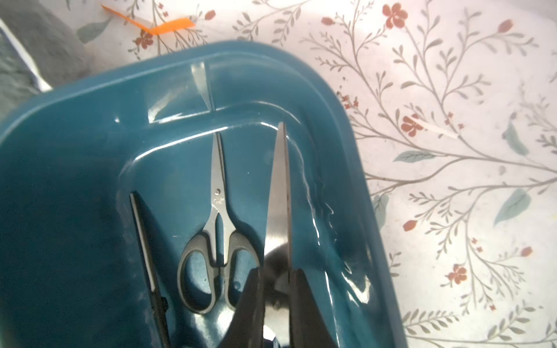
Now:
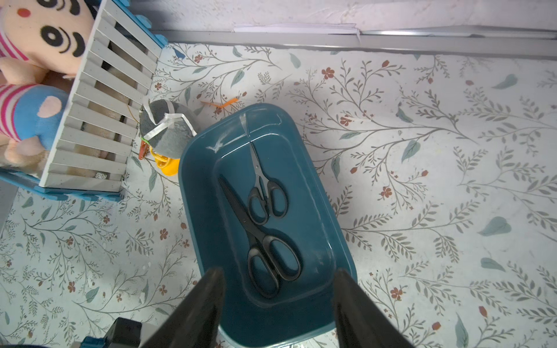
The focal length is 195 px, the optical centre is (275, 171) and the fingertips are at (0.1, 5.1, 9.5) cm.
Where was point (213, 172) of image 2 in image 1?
[122, 181]
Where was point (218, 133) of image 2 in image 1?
[142, 94]
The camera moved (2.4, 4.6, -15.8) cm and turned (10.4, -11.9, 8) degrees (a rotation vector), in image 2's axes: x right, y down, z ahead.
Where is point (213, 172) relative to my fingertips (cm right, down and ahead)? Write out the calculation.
In image 1: (122, 181)
Lens distortion: small
With the camera's turn undone = (122, 181) rotated by (-10.4, 11.9, -8) degrees = (180, 231)
Parallax in y = 231 - 172 = 59 px
Pixels from centre = 231 - 171 = 60 px
Depth = (focal length * move down - pixels from centre * move ahead) / parallax = (195 * 4.6 - 60 * (-15.8)) / 59 = (897 - (-948)) / 59 = 1845 / 59 = 31.3 cm
Right of the camera = (x - centre x) * depth / focal length = (213 - 275) * 31.3 / 195 = -10.0 cm
Down from the camera = (y - centre y) * depth / focal length = (172 - 171) * 31.3 / 195 = 0.2 cm
From the fingertips = (right, down, depth) - fingertips = (-10.0, 0.2, 31.3) - (0.1, 5.1, 9.5) = (-10.1, -4.9, 21.8) cm
Is that point where the fingertips would close? no
